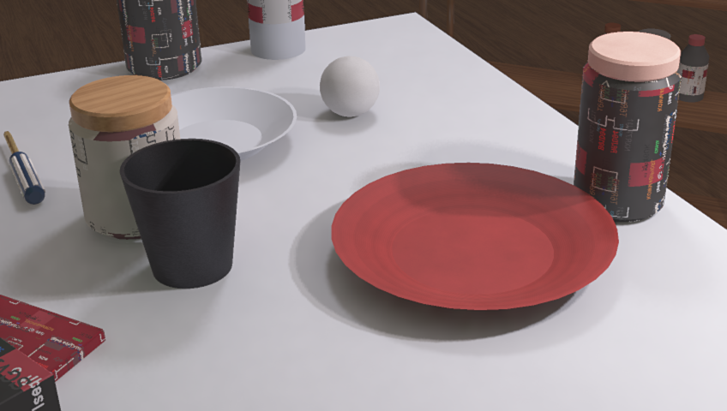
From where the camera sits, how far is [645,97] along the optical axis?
775mm

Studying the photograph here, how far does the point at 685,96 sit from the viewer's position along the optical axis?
2101 millimetres

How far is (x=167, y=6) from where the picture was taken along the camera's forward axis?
1.062 meters

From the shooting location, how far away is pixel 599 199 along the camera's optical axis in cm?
82.5

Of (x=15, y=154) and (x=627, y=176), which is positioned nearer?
(x=627, y=176)

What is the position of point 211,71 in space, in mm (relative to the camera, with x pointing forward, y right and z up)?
(1121, -159, 141)

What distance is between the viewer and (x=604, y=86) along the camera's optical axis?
0.782 m

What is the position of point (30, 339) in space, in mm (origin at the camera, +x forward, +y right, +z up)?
(702, -218, -88)

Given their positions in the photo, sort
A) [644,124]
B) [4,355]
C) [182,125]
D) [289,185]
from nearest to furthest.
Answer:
[4,355], [644,124], [289,185], [182,125]

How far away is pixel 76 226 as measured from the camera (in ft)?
2.778

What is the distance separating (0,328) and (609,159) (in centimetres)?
45.2

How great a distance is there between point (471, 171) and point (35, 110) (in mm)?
447

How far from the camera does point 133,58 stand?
109.4cm

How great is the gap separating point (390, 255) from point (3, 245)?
29.9 centimetres

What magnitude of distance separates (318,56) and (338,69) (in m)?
0.174

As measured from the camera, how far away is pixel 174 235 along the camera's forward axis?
28.98 inches

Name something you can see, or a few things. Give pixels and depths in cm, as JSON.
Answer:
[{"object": "screwdriver", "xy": [25, 173], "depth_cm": 89.1}]

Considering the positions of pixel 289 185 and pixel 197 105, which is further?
pixel 197 105
